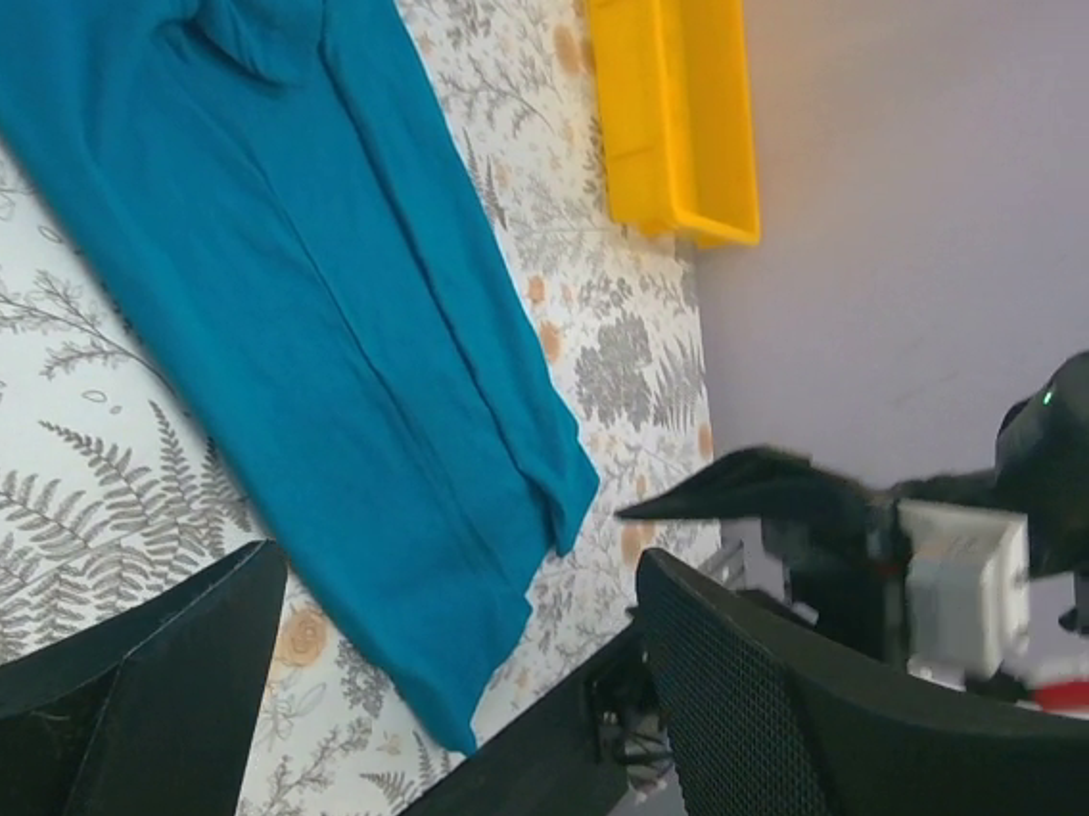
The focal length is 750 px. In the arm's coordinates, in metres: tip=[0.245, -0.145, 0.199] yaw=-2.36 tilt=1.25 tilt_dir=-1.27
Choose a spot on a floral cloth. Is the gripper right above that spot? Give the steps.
Floral cloth: pixel (43, 487)
Going straight down, the gripper lands at: (21, 553)
Gap right in the image ≈ 0.005 m
Gap up in the image ≈ 0.023 m
Image right, in the arm's axes = (cos(yaw), sin(yaw)) = (cos(-2.36), sin(-2.36)) = (-0.710, -0.704)
Image up, in the arm's axes = (-sin(yaw), cos(yaw)) = (0.704, -0.710)
Move = gap right × image right + gap up × image up = 0.005 × (-0.710, -0.704) + 0.023 × (0.704, -0.710) = (0.013, -0.020) m
Target = tip + move = (0.245, -0.145) + (0.013, -0.020) = (0.258, -0.165) m
Length of the move = √(0.013² + (-0.020)²) = 0.024 m
Lined up (within 0.02 m)? 0.024 ≥ 0.02, so no
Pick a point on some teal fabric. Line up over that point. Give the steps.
Teal fabric: pixel (248, 161)
Going straight down, the gripper lands at: (21, 553)
Gap right in the image ≈ 0.073 m
Gap up in the image ≈ 0.170 m
Image right, in the arm's axes = (cos(yaw), sin(yaw)) = (cos(-2.36), sin(-2.36)) = (-0.710, -0.704)
Image up, in the arm's axes = (-sin(yaw), cos(yaw)) = (0.704, -0.710)
Move = gap right × image right + gap up × image up = 0.073 × (-0.710, -0.704) + 0.170 × (0.704, -0.710) = (0.068, -0.172) m
Target = tip + move = (0.245, -0.145) + (0.068, -0.172) = (0.313, -0.317) m
Length of the move = √(0.068² + (-0.172)²) = 0.185 m
Lined up before the move (within 0.02 m)? 0.185 ≥ 0.02, so no
